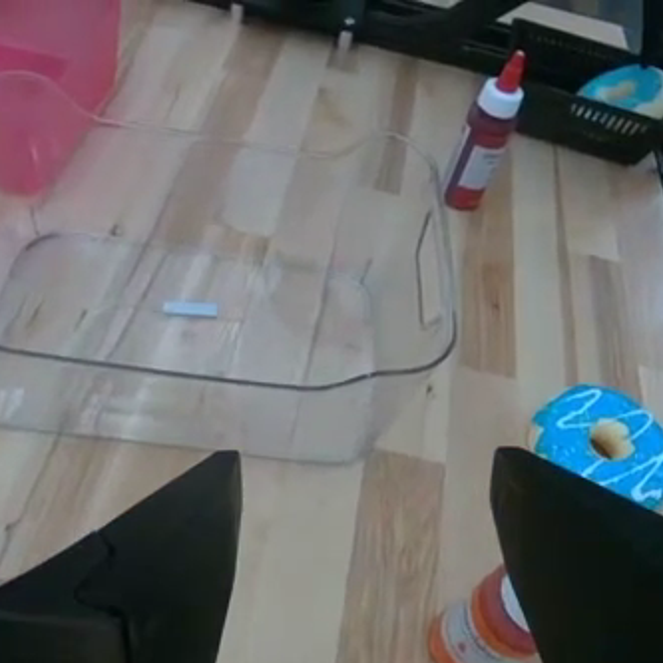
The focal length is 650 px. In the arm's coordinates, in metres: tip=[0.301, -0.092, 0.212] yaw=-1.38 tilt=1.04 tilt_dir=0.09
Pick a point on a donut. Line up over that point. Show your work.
Donut: pixel (598, 435)
Going straight down, the gripper lands: below the image
Offset right in the image ~ 0.187 m
Offset up in the image ~ 0.149 m
Image right, in the arm's axes = (cos(yaw), sin(yaw)) = (cos(-1.38), sin(-1.38)) = (0.190, -0.982)
Image up, in the arm's axes = (-sin(yaw), cos(yaw)) = (0.982, 0.190)
Move = offset right * image right + offset up * image up = 0.187 * (0.190, -0.982) + 0.149 * (0.982, 0.190) = (0.182, -0.155) m
New position = tip + move = (0.301, -0.092) + (0.182, -0.155) = (0.483, -0.247) m
Length of the move = sqrt(0.182**2 + (-0.155)**2) = 0.239 m
Already lined up (within 0.02 m)? 0.239 >= 0.02, so no
